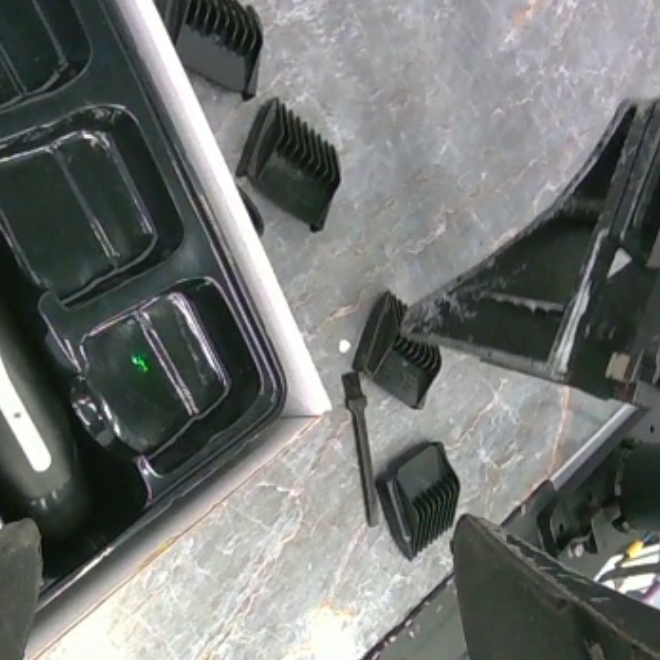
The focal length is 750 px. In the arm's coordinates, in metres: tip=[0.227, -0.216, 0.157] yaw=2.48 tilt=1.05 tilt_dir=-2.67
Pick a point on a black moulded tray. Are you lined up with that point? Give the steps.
Black moulded tray: pixel (59, 158)
Where the gripper would land if it went straight down: (50, 505)
Error right in the picture ~ -0.001 m
Error up in the picture ~ 0.108 m
Picture right, in the arm's axes = (cos(yaw), sin(yaw)) = (cos(2.48), sin(2.48)) = (-0.789, 0.614)
Picture up, in the arm's axes = (-sin(yaw), cos(yaw)) = (-0.614, -0.789)
Move = error right * picture right + error up * picture up = -0.001 * (-0.789, 0.614) + 0.108 * (-0.614, -0.789) = (-0.066, -0.086) m
Goal = tip + move = (0.227, -0.216) + (-0.066, -0.086) = (0.161, -0.302) m
Distance to move = sqrt((-0.066)**2 + (-0.086)**2) = 0.108 m
Lined up (within 0.02 m)? 0.108 >= 0.02, so no
